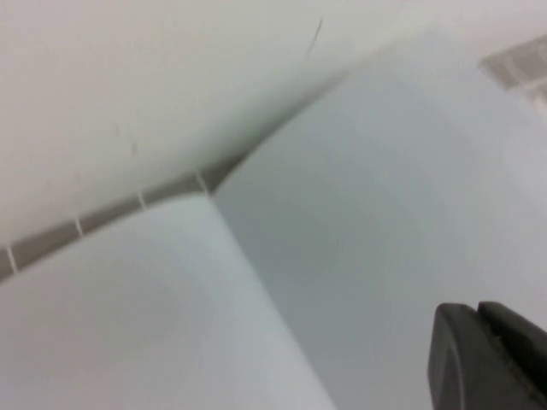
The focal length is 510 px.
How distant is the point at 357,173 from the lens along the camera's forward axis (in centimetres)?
41.4

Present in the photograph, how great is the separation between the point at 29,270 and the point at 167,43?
7.99 inches

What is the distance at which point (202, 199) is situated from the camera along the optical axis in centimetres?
43.5

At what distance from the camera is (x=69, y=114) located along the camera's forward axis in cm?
33.5

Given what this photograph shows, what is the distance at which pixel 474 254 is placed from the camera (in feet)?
1.220

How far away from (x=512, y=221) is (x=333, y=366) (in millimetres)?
171

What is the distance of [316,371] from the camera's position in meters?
0.356

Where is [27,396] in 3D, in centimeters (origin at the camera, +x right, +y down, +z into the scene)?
(-16.0, 12.1, 34.2)

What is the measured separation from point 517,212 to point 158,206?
27.9 centimetres

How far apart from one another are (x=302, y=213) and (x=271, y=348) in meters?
0.108

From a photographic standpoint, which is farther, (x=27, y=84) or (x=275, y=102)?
(x=275, y=102)

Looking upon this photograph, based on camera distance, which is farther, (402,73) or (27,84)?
(402,73)

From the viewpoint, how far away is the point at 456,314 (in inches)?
4.09

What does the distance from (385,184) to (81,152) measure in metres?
0.229

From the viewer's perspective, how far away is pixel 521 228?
0.383m

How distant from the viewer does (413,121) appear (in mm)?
434

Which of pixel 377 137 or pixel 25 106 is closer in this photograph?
pixel 25 106

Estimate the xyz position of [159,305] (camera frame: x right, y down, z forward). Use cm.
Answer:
(-8.1, 6.7, 37.4)

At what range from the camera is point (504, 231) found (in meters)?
0.382

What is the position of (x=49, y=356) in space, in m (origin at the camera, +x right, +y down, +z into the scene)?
(-0.152, 0.099, 0.357)

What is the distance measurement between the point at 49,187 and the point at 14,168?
0.037m
